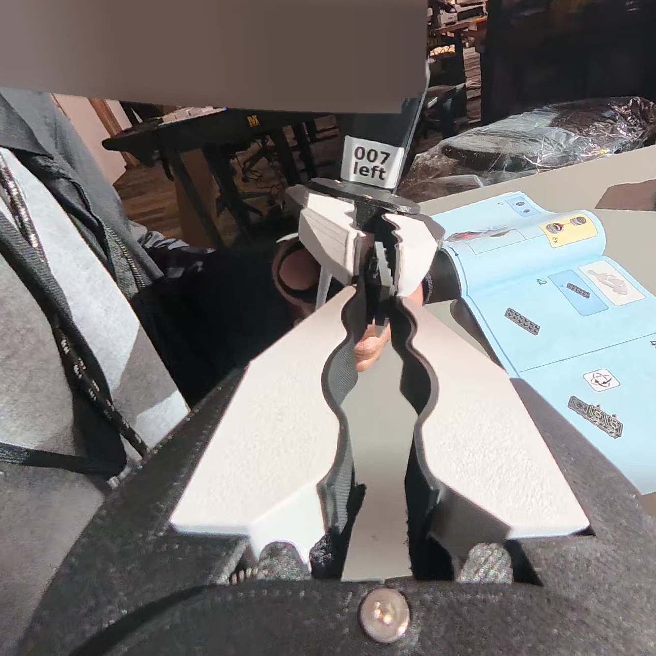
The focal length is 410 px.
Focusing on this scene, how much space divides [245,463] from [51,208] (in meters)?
0.240

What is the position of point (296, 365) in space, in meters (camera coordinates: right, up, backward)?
(-0.006, -0.009, -0.100)

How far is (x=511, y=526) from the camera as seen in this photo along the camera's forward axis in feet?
0.199

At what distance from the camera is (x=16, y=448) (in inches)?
6.81

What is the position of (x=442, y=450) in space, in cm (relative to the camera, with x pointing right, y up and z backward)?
(2.2, -2.3, -7.4)

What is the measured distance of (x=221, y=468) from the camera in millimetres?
76

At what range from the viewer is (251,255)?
39.1 centimetres

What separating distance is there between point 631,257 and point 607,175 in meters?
0.178

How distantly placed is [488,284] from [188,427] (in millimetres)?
300

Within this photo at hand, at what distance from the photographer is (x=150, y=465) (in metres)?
0.078

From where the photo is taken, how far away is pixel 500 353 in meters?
0.276

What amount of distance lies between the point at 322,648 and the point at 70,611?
0.034 metres

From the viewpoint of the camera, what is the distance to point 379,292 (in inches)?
5.57

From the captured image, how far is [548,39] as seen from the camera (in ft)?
3.552

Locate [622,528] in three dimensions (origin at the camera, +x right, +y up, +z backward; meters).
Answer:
(0.047, -0.032, -0.058)

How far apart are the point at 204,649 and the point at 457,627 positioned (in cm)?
3.0

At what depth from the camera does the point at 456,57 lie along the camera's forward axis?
142.50 inches
